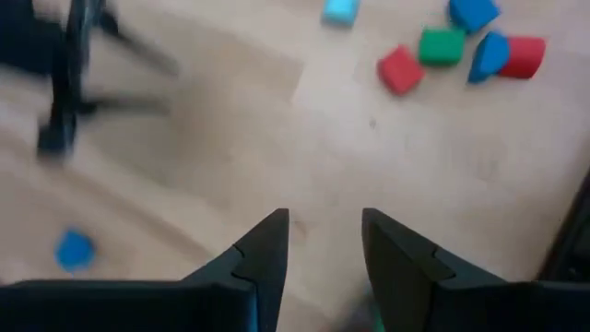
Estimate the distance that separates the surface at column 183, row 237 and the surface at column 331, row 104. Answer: 229 mm
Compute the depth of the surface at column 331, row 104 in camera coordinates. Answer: 321 mm
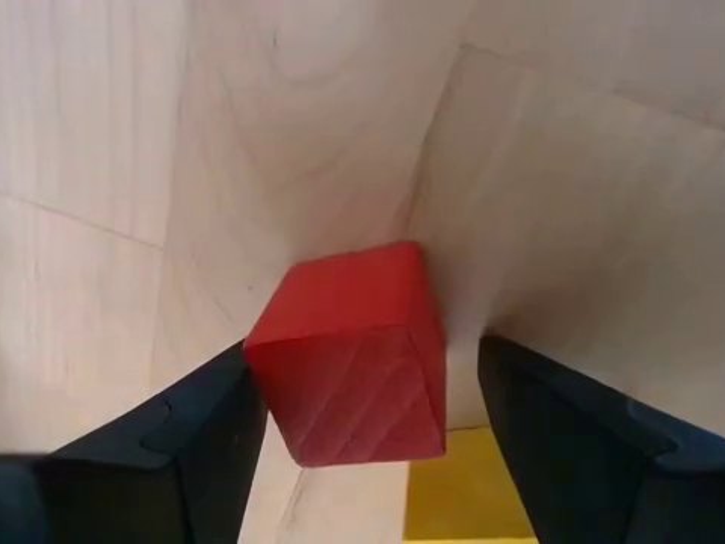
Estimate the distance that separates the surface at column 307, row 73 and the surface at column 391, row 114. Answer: 16 mm
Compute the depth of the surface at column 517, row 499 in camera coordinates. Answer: 102 mm
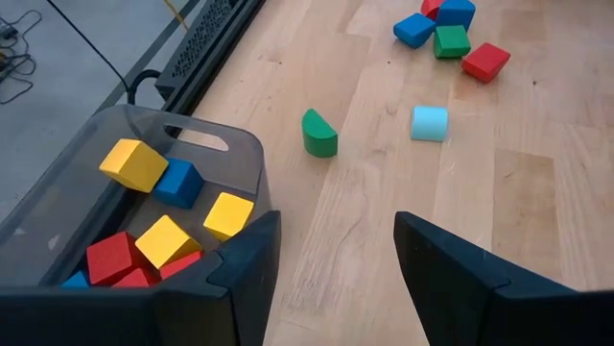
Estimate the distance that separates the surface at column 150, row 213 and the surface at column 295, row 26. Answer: 281 mm
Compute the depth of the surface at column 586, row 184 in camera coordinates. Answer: 258 mm
